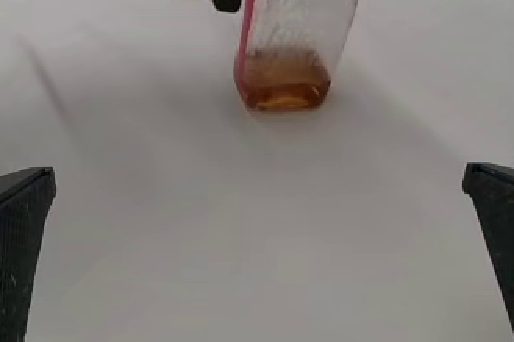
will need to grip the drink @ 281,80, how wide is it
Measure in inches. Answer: approximately 1.5 in
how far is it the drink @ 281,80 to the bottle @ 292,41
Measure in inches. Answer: approximately 1.1 in
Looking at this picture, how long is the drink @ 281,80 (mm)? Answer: approximately 58 mm
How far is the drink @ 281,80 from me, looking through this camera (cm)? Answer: approximately 37.6 cm
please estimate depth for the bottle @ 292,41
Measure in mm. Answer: approximately 359 mm
